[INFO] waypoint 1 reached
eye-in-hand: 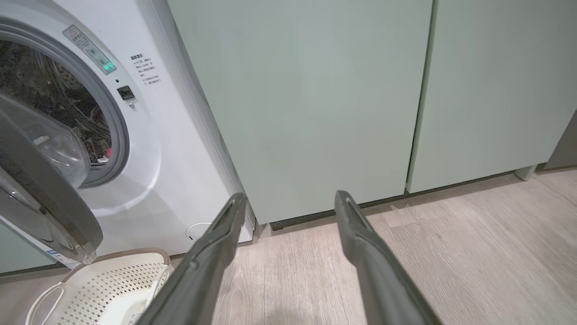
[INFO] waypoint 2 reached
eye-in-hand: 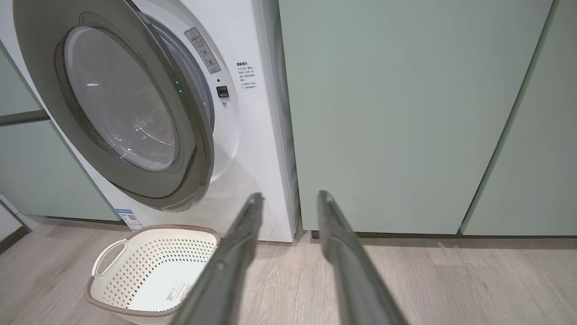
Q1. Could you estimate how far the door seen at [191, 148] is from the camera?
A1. ~40.0 cm.

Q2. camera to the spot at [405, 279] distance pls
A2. ~55.9 cm.

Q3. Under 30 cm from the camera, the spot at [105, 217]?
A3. No.

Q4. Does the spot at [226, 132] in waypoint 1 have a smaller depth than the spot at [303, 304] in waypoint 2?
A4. Yes.

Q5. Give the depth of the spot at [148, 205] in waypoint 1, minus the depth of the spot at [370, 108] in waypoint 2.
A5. 10.6 cm.

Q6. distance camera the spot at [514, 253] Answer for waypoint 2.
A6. ~57.8 cm.

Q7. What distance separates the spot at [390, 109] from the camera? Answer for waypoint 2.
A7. ~41.0 cm.

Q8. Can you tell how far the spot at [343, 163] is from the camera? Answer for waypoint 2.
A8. ~48.8 cm.

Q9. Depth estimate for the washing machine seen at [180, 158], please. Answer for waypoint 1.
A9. ~45.2 cm.

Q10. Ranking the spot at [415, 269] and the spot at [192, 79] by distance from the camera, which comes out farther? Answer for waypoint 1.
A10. The spot at [415, 269].

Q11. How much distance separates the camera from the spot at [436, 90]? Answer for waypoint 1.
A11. ~43.3 cm.

